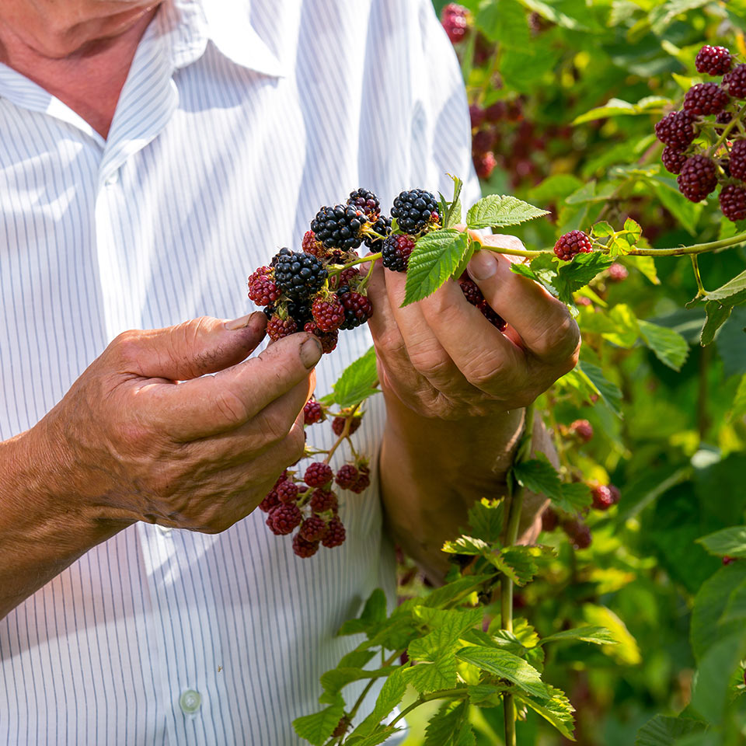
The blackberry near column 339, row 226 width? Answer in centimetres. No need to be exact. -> 2 centimetres
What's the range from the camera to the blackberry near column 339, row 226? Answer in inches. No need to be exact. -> 20 inches
